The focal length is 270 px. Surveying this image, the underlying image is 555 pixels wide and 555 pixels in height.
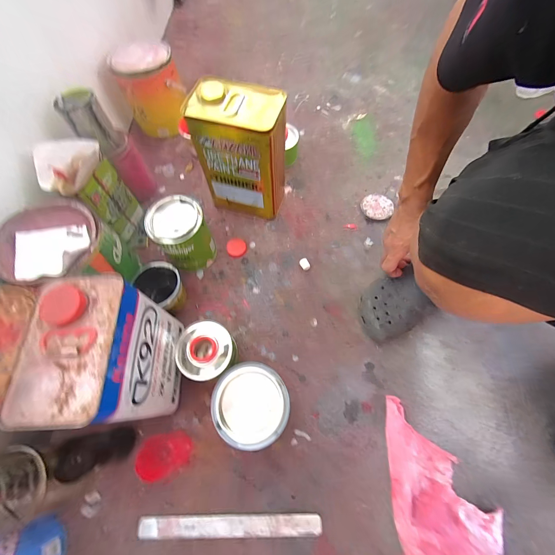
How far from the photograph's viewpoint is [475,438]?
47.1 centimetres

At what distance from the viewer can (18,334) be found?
0.360 m

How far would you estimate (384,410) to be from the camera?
1.622 feet

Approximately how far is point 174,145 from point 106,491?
816 millimetres

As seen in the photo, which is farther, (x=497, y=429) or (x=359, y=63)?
(x=359, y=63)

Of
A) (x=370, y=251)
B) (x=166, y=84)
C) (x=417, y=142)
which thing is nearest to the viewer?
(x=417, y=142)

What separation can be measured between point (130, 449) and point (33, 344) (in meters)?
0.274

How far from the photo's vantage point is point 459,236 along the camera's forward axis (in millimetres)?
180

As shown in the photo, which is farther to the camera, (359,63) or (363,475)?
(359,63)

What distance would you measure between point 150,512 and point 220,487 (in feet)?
0.375

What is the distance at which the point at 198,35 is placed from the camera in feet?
3.453

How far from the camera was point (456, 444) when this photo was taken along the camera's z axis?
0.465m

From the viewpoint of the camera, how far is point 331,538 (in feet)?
1.379

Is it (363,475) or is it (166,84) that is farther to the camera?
(166,84)

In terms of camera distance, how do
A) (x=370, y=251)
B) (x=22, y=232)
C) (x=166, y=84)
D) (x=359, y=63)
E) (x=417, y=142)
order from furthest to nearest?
(x=359, y=63) → (x=166, y=84) → (x=370, y=251) → (x=22, y=232) → (x=417, y=142)

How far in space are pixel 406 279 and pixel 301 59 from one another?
88.3cm

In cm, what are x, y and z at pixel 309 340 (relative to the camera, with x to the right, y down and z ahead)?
(6.4, 12.7, 54.7)

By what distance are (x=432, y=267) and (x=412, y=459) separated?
409mm

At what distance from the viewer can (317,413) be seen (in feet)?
1.624

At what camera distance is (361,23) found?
100.7cm

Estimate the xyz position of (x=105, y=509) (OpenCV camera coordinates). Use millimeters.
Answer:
(-279, 375, 439)

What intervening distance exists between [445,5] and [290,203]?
1.169m

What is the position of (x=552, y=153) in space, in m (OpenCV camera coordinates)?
(0.159, -0.072, 0.157)
